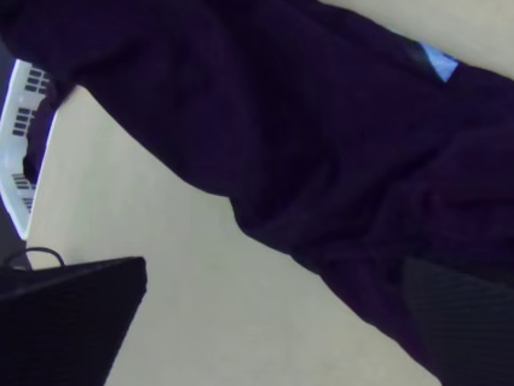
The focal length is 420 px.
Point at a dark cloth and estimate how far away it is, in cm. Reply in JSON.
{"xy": [383, 159], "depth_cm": 26.3}
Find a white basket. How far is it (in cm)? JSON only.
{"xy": [29, 86], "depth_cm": 93.0}
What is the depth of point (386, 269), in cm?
25.7
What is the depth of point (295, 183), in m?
0.295
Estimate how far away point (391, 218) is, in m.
0.257
